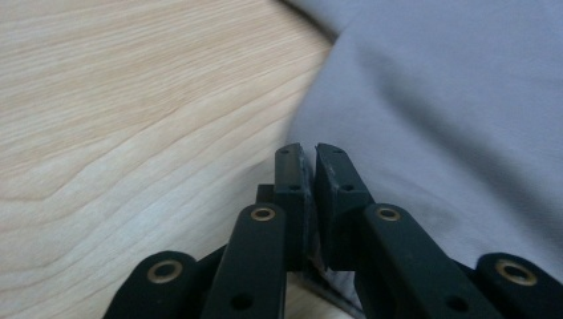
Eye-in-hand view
In this image, the depth of point (x=401, y=237) is roughly 6.3 centimeters.
From the viewpoint of this photo, point (x=469, y=231) is 9.5 centimeters away.
Point (x=77, y=214) has a depth from the camera of 10.6 centimeters.
Point (x=535, y=33) has a depth from the camera of 16.0 centimeters.
Of point (x=55, y=37) and point (x=218, y=235), the one in front from the camera's view is point (x=218, y=235).
Point (x=550, y=181) is at a depth of 9.9 centimeters.
